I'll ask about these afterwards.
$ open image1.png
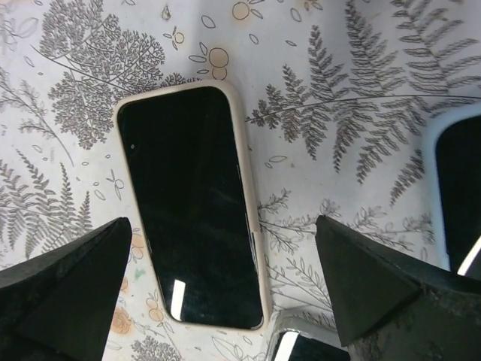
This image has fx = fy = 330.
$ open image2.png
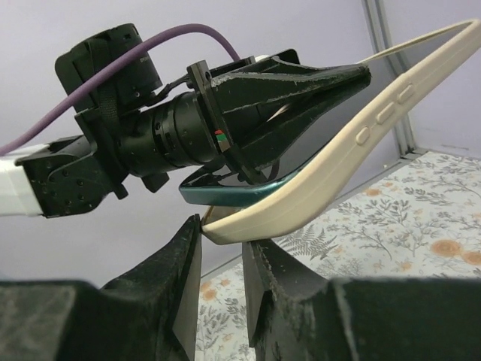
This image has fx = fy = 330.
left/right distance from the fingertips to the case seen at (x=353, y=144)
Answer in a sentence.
Centering the tool tip on the case seen at (x=353, y=144) calls for a sideways translation of 0.045 metres to the right.
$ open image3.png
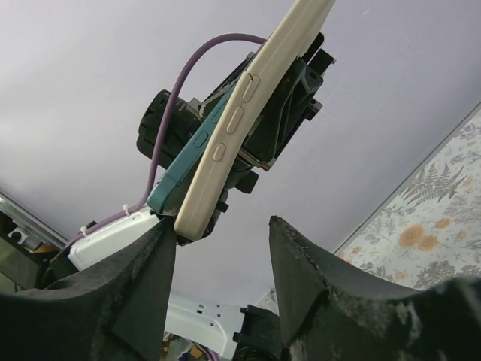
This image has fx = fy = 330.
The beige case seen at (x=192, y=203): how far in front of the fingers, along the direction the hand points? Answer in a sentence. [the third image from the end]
The approach depth from the fingertips to the beige case seen at (x=192, y=203) is about 0.028 metres.
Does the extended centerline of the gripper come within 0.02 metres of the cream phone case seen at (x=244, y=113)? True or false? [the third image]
false
